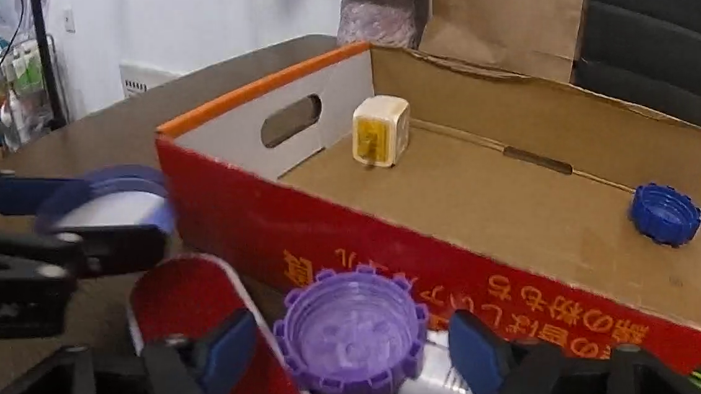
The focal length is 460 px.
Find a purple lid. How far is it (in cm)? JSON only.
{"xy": [350, 334], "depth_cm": 15.7}
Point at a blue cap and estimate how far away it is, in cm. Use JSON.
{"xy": [663, 213], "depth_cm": 26.3}
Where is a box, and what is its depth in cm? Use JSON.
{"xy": [501, 210], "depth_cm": 29.8}
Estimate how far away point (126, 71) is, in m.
1.19
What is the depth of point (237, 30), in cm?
86.6
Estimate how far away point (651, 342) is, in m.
0.13
